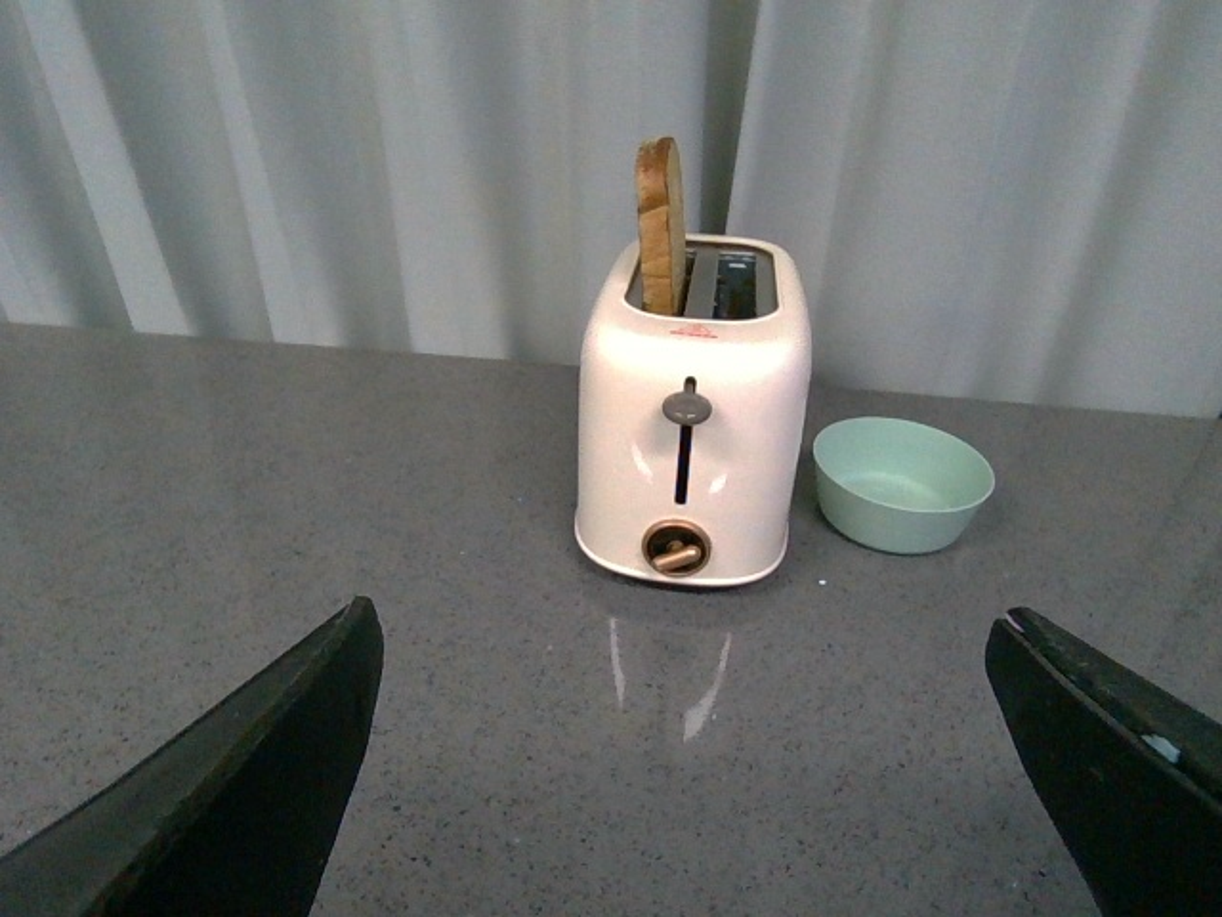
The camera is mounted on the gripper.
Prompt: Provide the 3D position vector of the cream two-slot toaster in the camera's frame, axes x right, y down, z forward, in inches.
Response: (1.6, -0.4, 15.5)

